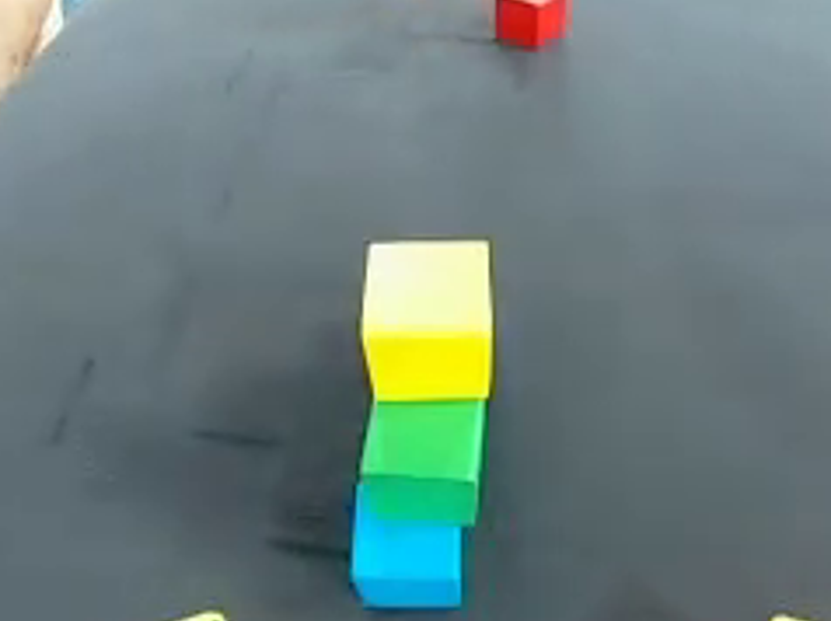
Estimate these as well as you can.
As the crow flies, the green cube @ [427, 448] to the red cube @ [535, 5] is 29.1 centimetres.
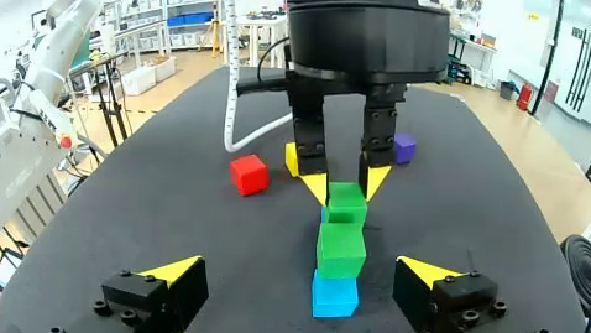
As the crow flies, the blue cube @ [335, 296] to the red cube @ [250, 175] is 15.7 centimetres.
